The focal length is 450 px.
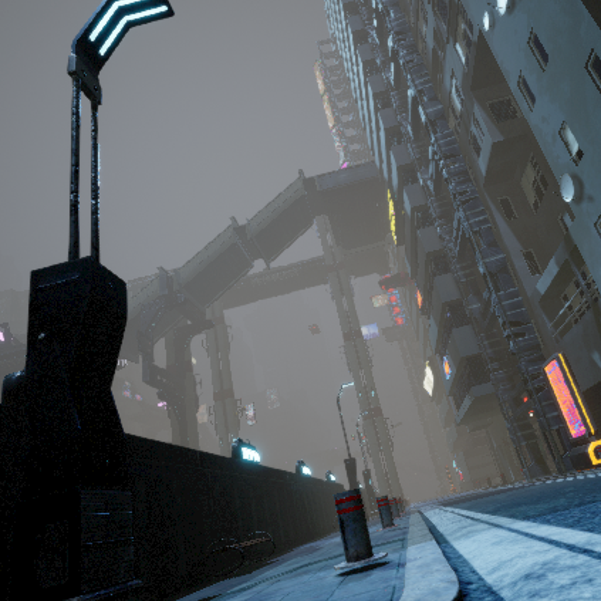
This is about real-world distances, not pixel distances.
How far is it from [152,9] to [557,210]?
16288mm

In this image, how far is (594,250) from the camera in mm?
12427

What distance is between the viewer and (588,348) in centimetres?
1408

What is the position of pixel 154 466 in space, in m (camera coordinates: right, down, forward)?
(-1.87, 2.20, 6.17)

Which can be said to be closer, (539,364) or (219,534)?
(219,534)

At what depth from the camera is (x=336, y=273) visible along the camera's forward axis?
54.9 m

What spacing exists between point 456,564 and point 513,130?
1976 centimetres

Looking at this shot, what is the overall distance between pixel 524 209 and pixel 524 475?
38.8ft

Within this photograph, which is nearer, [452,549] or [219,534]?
[452,549]

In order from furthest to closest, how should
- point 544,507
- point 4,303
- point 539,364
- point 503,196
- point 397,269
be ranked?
point 4,303 > point 397,269 > point 503,196 > point 539,364 > point 544,507

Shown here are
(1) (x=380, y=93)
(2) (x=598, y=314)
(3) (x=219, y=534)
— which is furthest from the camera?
(1) (x=380, y=93)

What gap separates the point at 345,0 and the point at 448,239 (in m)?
21.4

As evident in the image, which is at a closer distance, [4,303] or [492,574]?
[492,574]

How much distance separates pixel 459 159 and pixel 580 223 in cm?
725

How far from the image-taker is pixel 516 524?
377cm

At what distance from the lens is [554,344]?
16.8m

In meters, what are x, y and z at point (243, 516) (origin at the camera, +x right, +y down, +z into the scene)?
(-1.03, 4.11, 8.65)

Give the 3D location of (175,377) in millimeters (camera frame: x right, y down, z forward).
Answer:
(-10177, 6552, 39556)

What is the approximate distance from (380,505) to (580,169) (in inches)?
425

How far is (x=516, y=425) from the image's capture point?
18.3 m

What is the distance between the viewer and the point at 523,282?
18.7 meters

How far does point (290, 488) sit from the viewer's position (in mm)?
12511

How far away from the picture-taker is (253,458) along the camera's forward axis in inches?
412
